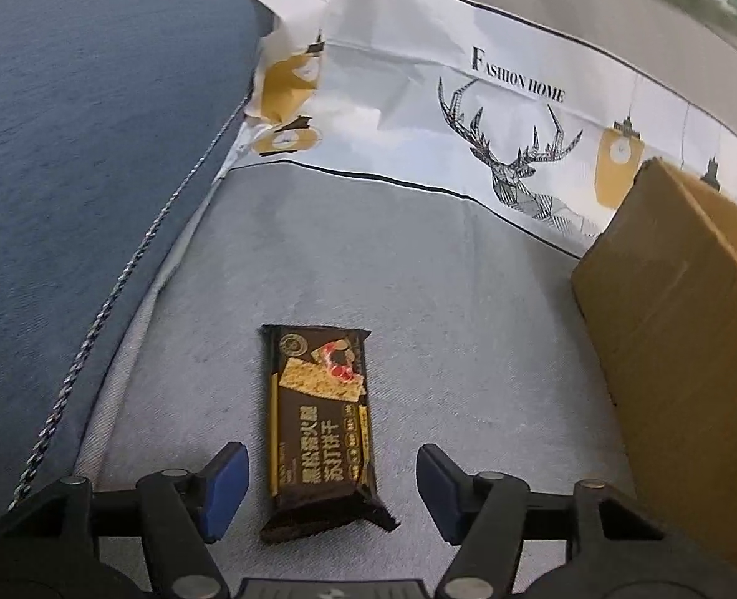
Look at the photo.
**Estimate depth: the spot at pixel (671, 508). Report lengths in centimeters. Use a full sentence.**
The spot at pixel (671, 508) is at a depth of 19.6 centimeters.

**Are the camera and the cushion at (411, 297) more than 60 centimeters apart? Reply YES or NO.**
NO

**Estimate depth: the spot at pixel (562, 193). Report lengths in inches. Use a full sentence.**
In camera coordinates, the spot at pixel (562, 193) has a depth of 18.9 inches.

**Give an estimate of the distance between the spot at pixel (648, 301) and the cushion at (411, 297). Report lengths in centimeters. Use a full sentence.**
The actual distance between the spot at pixel (648, 301) and the cushion at (411, 297) is close to 15.9 centimeters.

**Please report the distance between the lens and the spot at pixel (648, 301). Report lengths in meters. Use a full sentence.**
The z-distance from the camera to the spot at pixel (648, 301) is 0.264 meters.

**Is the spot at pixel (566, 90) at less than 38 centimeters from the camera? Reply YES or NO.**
NO

